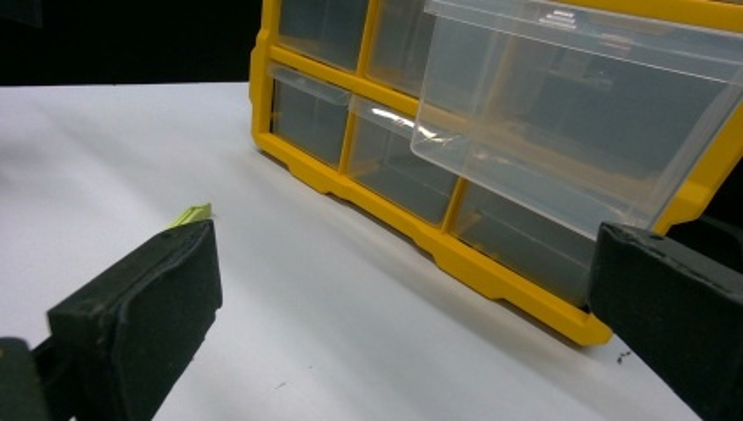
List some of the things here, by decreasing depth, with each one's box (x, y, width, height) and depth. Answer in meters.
yellow-green object: [249, 0, 494, 346], 0.351 m
yellow storage drawer cabinet: [251, 0, 492, 346], 0.236 m

